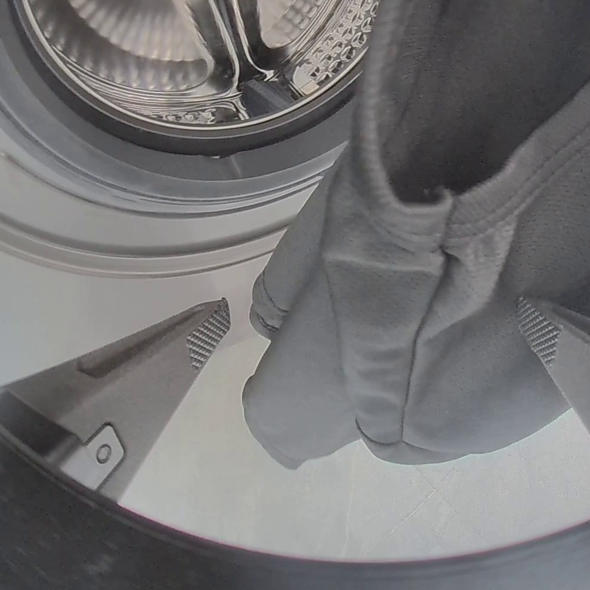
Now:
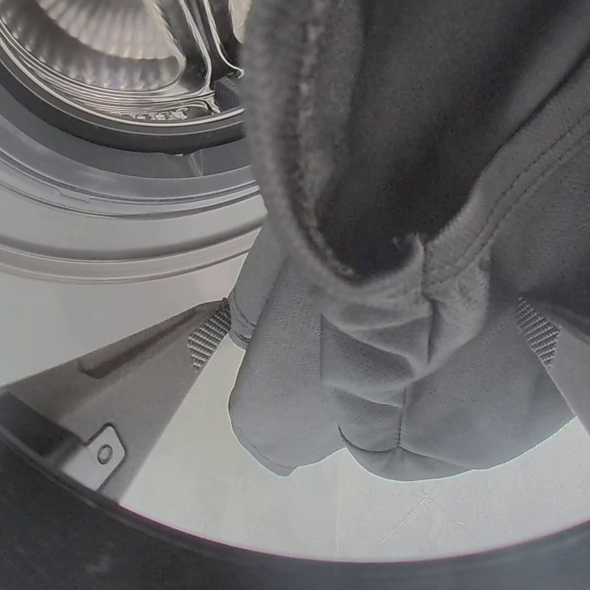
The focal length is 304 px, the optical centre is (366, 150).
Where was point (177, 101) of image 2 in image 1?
[205, 101]
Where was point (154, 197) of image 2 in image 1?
[189, 198]
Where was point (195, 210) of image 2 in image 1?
[226, 210]
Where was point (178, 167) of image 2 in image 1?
[212, 169]
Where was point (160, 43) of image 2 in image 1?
[189, 45]
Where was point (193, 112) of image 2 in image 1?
[221, 113]
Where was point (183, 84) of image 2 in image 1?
[211, 85]
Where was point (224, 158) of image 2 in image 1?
[256, 162]
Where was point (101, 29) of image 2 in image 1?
[130, 30]
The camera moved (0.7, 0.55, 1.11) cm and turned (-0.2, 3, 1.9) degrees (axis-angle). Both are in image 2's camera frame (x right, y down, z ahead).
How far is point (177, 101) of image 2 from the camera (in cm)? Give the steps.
Same point in image 1: (205, 101)
Lens distortion: too large to triangulate
Depth by eye ≈ 42.0 cm
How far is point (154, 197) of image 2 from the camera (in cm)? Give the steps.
Same point in image 1: (189, 198)
Lens distortion: too large to triangulate
Depth by eye ≈ 16.9 cm
